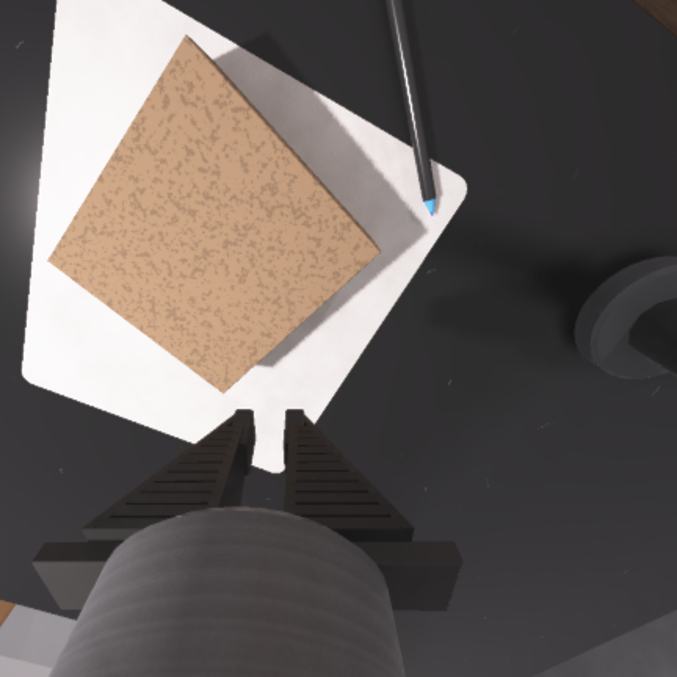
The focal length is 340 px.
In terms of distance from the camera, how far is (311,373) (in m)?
0.289

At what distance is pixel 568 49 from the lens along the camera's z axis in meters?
0.203

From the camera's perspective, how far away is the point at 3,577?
413mm

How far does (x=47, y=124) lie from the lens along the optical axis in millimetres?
190

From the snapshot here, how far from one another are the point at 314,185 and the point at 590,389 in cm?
28.8

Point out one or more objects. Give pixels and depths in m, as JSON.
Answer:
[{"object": "pen", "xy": [406, 68], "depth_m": 0.191}, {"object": "box", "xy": [210, 226], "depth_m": 0.185}]

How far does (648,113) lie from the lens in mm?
221

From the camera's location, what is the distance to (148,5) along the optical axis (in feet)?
0.563

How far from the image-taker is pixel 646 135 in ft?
0.744

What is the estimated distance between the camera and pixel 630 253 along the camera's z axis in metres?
0.261

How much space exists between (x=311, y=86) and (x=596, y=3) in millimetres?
152

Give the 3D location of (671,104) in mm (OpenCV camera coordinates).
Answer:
(185, -135, 220)

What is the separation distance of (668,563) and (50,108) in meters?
0.728

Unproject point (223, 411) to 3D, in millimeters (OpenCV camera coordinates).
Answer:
(-114, 68, 302)
